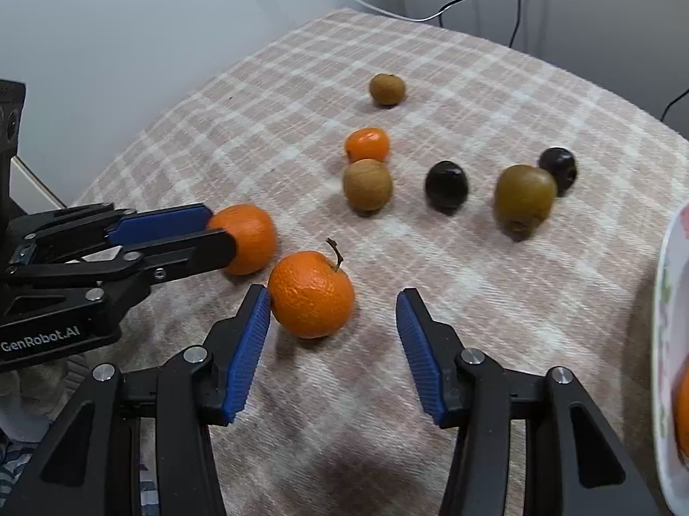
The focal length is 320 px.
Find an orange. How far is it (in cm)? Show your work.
Location: (245, 222)
Endpoints: (231, 206), (259, 269)
Size in the image = √((259 − 231)² + (269 − 206)²) = 69 px
True size ≈ 3.5 cm
Depth = focal length × true size / size in the image = 320 × 3.5 / 69 = 16.2 cm
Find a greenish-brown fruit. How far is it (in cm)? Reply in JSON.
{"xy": [526, 189], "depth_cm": 12.8}
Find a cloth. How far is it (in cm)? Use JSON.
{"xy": [334, 462], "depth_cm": 10.0}
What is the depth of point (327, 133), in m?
0.224
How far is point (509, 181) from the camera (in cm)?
13.6
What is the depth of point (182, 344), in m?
0.145
